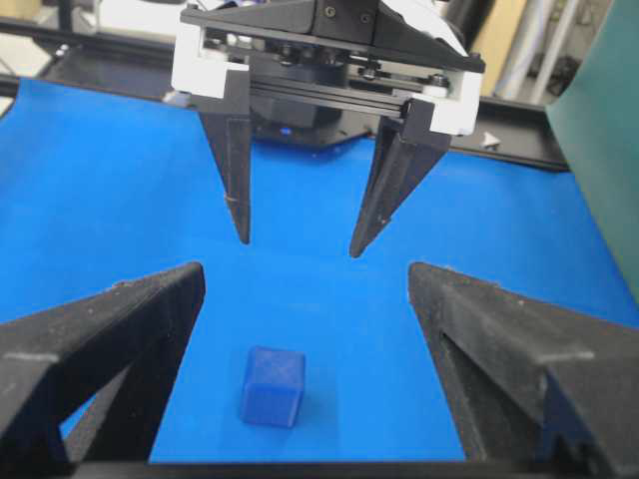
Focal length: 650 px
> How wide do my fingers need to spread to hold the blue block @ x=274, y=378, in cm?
4.0 cm
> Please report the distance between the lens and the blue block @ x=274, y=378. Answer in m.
0.430 m
